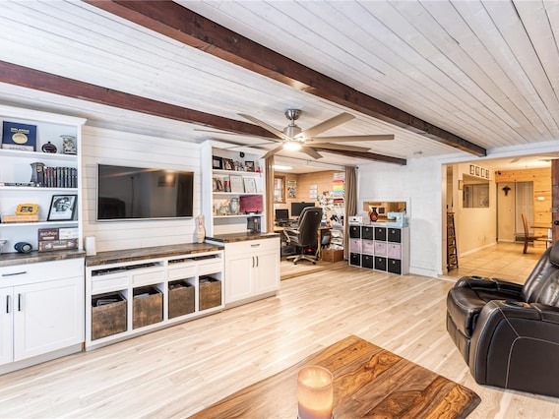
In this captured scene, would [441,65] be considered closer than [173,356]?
Yes

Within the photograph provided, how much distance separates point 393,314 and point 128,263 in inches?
121

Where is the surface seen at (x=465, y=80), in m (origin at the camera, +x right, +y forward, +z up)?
(1.45, 2.23, 1.00)

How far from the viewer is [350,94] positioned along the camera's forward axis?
2342 mm

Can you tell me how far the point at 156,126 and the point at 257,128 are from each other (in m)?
1.15

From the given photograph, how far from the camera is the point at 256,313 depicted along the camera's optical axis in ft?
11.9

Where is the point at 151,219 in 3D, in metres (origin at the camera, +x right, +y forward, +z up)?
(-1.59, 3.61, -0.13)

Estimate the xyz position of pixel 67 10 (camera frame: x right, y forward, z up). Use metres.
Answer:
(-1.06, 1.46, 1.00)

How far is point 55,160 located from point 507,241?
38.9 ft

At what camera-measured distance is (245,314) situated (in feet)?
11.8

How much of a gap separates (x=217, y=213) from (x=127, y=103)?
198cm

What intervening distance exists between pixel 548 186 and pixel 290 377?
399 inches

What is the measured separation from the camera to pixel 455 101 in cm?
269

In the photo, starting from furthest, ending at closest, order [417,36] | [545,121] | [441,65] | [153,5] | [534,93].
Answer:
[545,121]
[534,93]
[441,65]
[417,36]
[153,5]

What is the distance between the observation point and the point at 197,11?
4.73ft

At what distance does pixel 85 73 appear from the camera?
2142mm

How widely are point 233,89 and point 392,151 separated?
357 centimetres

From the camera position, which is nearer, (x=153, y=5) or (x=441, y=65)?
(x=153, y=5)

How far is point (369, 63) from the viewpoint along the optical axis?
77.5 inches

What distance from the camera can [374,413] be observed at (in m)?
1.17

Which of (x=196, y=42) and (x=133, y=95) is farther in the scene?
(x=133, y=95)

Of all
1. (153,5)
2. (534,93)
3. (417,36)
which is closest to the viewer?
(153,5)

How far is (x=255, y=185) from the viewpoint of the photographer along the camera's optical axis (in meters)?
4.47
